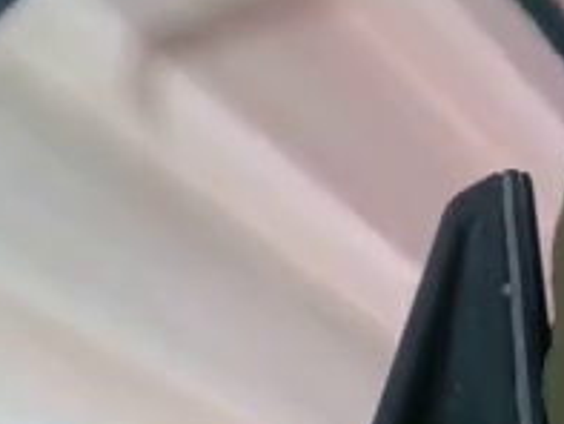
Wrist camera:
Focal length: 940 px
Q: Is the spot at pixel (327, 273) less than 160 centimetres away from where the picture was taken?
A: yes
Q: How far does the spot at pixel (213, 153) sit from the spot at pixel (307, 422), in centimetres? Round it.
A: about 36 centimetres
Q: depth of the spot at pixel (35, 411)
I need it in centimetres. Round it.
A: about 95 centimetres
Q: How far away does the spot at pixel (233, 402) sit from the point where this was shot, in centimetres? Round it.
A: about 96 centimetres
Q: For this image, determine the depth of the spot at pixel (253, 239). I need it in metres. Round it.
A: about 0.82 metres
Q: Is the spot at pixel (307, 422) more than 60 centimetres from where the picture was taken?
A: yes
